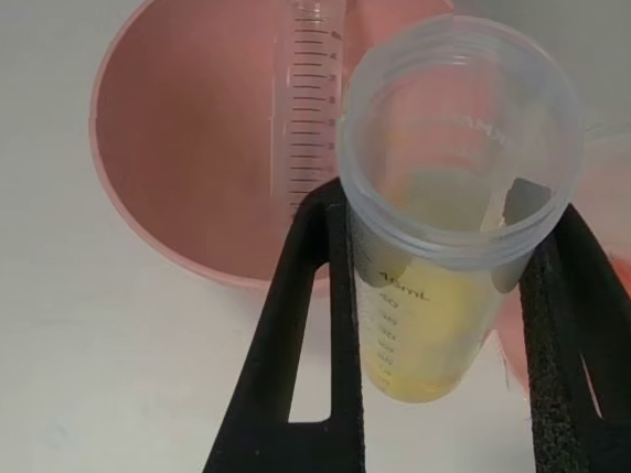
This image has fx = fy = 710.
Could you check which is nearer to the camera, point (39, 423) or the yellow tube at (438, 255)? The yellow tube at (438, 255)
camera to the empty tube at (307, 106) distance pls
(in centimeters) 29.0 cm
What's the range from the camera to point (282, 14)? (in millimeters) 298 mm
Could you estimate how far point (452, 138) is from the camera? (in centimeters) 11.3 cm
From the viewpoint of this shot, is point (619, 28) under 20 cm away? No
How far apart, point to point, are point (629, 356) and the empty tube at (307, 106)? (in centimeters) 21.9 cm
